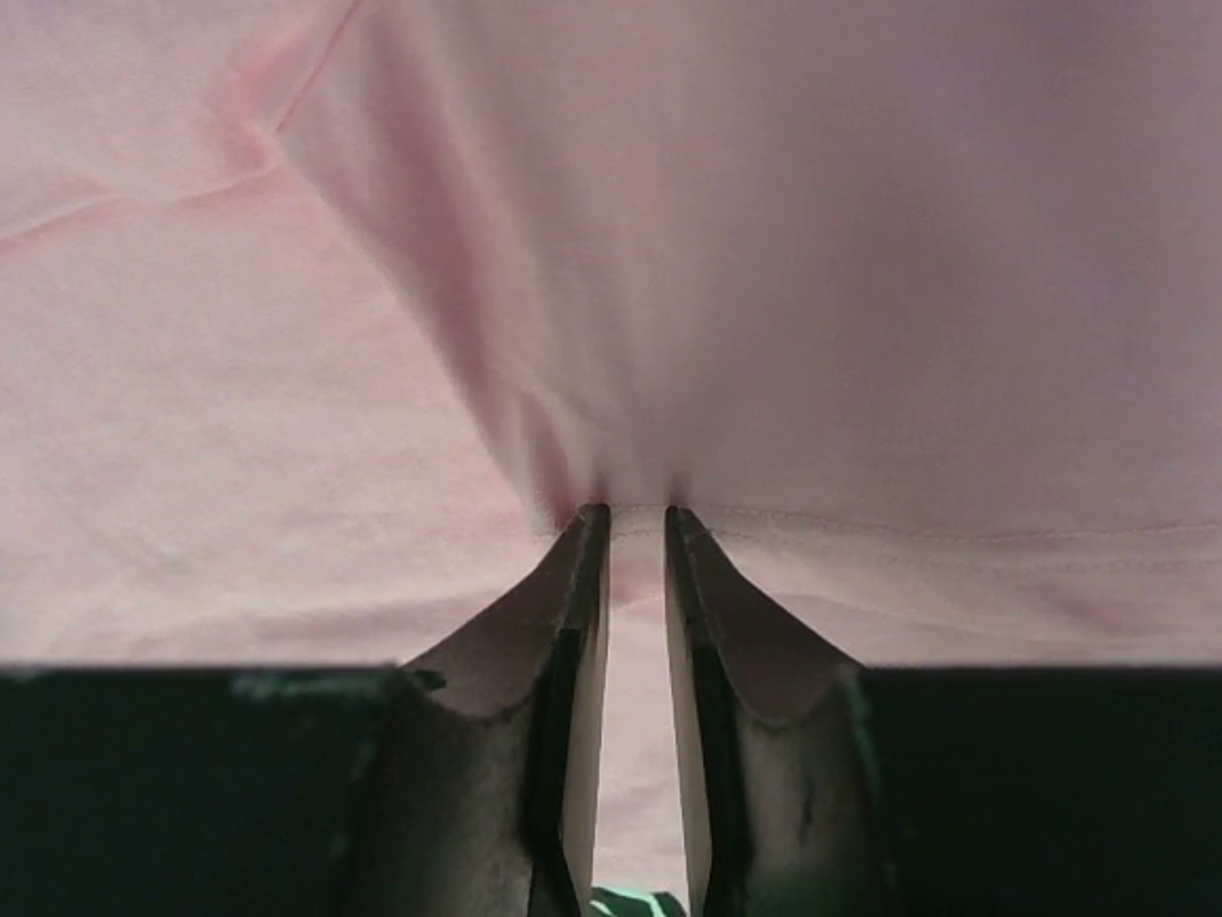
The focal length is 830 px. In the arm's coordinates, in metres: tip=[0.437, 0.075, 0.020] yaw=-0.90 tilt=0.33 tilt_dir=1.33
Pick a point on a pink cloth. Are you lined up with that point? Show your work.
Pink cloth: pixel (873, 229)
Where the gripper would land: (640, 504)
Offset right in the picture ≈ 0.034 m
Offset up in the picture ≈ 0.057 m
Picture right, in the arm's axes = (cos(yaw), sin(yaw)) = (cos(-0.90), sin(-0.90)) = (0.622, -0.783)
Picture up, in the arm's axes = (-sin(yaw), cos(yaw)) = (0.783, 0.622)
Move = offset right * picture right + offset up * picture up = 0.034 * (0.622, -0.783) + 0.057 * (0.783, 0.622) = (0.066, 0.009) m
New position = tip + move = (0.437, 0.075) + (0.066, 0.009) = (0.503, 0.084) m
Length of the move = sqrt(0.066^2 + 0.009^2) = 0.067 m
Lined up (within 0.02 m)? 0.067 >= 0.02, so no
